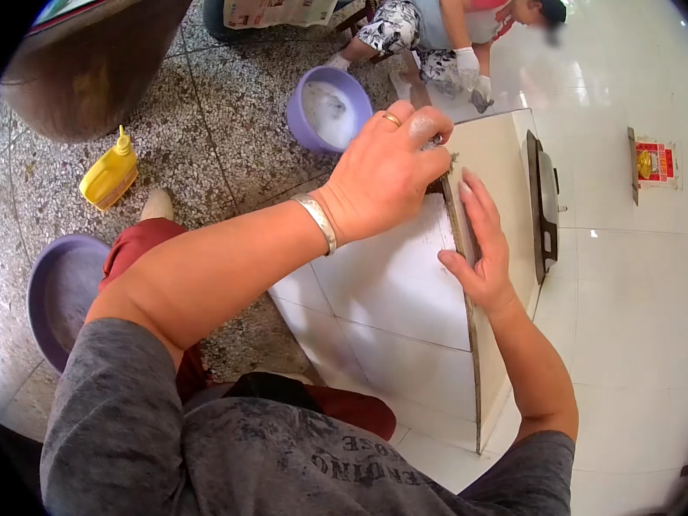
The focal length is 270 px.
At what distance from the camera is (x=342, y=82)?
843 mm

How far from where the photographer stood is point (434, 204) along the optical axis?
279mm

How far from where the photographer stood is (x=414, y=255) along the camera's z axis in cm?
33.9

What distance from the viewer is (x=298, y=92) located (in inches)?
27.66

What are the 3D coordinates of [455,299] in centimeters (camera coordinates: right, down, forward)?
(14.7, 5.5, 32.4)

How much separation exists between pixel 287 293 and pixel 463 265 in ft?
1.723

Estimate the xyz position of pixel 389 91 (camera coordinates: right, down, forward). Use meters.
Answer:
(0.236, -0.915, 1.230)

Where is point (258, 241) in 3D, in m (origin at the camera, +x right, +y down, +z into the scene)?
(-0.067, -0.013, 0.201)

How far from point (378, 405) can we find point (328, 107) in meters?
0.988

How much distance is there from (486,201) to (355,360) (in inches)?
20.54

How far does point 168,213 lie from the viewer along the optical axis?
55.6 centimetres

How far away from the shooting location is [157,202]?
1.787 ft

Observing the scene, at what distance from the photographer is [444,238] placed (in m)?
0.294

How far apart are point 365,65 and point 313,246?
4.262ft

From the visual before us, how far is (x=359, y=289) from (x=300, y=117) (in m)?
0.596

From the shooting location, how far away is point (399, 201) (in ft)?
0.655

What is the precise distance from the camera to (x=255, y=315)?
0.791 meters

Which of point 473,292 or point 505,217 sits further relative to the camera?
point 505,217

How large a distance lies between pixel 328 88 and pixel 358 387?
1043mm

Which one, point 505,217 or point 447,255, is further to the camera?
point 505,217
